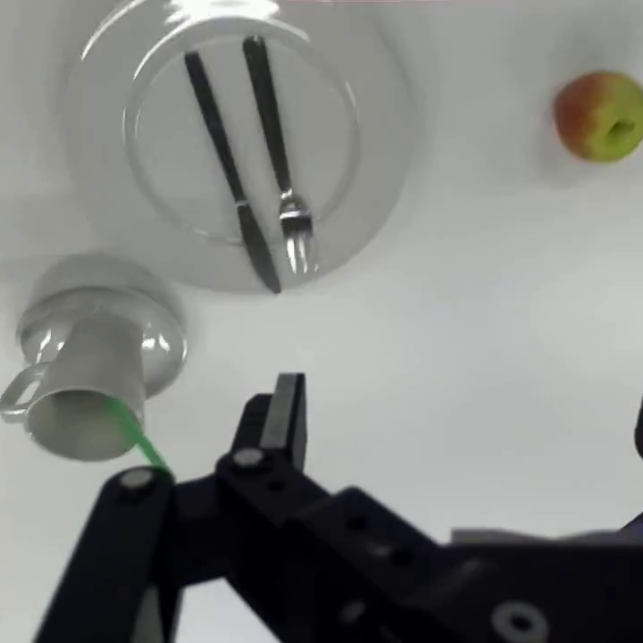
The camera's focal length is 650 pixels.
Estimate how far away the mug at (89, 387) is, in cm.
52.2
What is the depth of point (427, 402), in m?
0.71
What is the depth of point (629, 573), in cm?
9.4
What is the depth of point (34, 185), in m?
0.49
